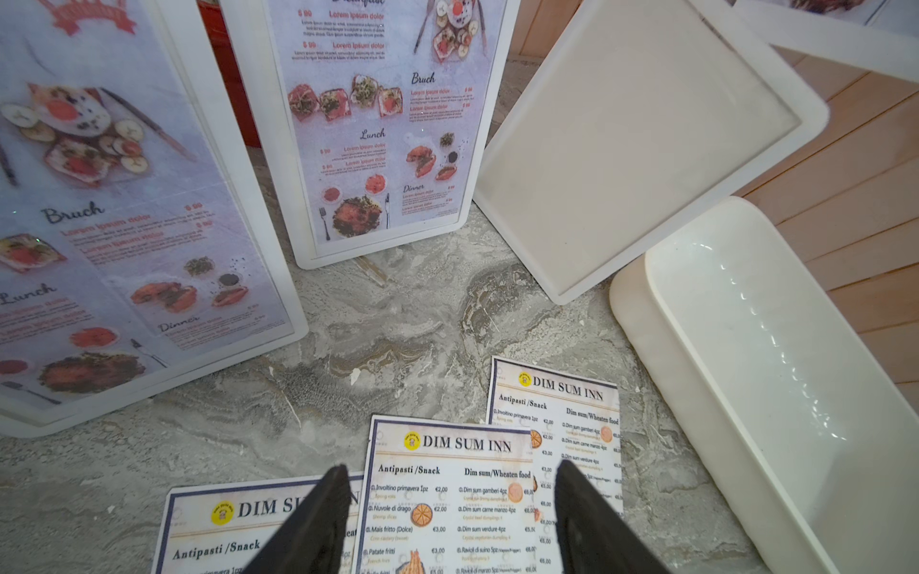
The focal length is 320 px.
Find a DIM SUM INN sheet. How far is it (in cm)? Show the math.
Location: (445, 519)
Edge pixels: (361, 494), (532, 494)
Apparent size = 532 - 361 = 171 px
Actual size ≈ 13.8 cm
Distance from the camera = focal length · actual size / apparent size = 320 · 13.8 / 171 = 25.8 cm
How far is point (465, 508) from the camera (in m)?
0.250
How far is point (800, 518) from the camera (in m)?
0.253
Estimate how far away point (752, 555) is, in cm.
30.8
